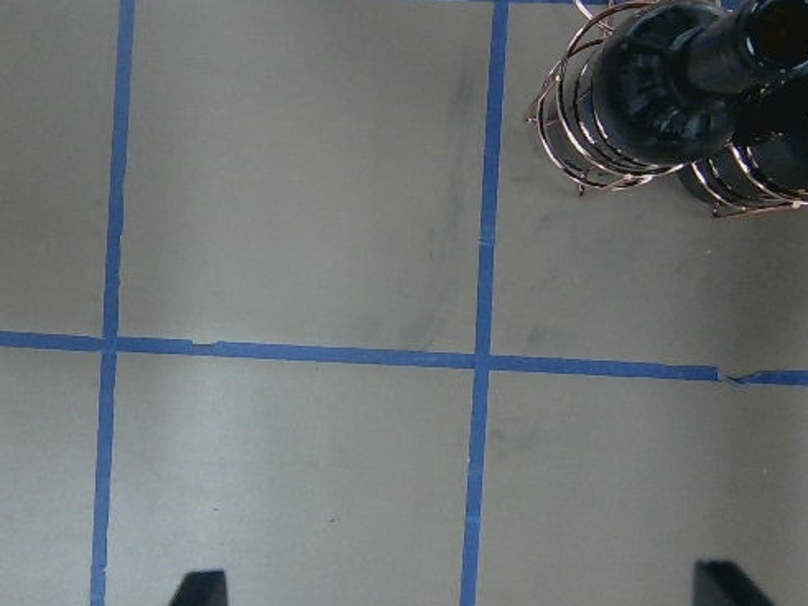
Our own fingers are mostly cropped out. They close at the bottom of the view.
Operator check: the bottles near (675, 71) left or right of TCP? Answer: Right
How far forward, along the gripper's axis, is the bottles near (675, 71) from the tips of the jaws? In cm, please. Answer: 15.5 centimeters
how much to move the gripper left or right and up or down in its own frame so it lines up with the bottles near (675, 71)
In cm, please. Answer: Right 9.8 centimeters and up 13.6 centimeters
